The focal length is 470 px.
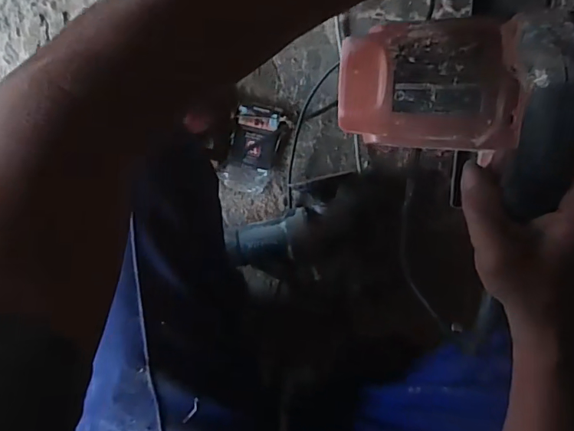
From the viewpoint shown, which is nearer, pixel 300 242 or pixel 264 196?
pixel 300 242

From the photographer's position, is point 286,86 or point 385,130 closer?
point 385,130

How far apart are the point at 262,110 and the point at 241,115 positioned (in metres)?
0.033

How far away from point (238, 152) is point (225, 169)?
32mm

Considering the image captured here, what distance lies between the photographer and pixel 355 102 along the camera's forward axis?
0.346 metres

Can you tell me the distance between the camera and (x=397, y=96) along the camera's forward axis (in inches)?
13.22

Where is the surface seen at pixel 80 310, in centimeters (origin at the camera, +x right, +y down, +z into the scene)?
(-8.4, 3.8, 18.9)

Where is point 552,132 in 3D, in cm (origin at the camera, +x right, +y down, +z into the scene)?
(14.1, -4.4, 25.3)

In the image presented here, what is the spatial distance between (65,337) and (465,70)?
0.290 meters

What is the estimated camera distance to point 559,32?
264 millimetres

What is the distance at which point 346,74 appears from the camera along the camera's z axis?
0.348 meters

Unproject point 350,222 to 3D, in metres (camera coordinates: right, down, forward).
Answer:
(0.094, 0.011, 0.699)

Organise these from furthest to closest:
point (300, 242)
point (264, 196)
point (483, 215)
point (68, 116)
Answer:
point (264, 196)
point (300, 242)
point (483, 215)
point (68, 116)

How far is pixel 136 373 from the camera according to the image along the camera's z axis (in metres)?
0.413

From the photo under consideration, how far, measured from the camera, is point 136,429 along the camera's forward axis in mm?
427

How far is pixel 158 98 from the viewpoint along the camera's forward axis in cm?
23.3

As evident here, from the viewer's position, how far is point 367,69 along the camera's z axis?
0.340 metres

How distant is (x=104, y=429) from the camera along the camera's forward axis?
0.438m

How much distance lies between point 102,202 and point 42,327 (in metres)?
0.061

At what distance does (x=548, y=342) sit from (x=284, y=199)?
456 mm

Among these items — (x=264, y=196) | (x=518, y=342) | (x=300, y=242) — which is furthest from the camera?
(x=264, y=196)

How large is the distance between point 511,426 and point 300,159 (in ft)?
1.507

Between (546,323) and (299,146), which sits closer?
(546,323)
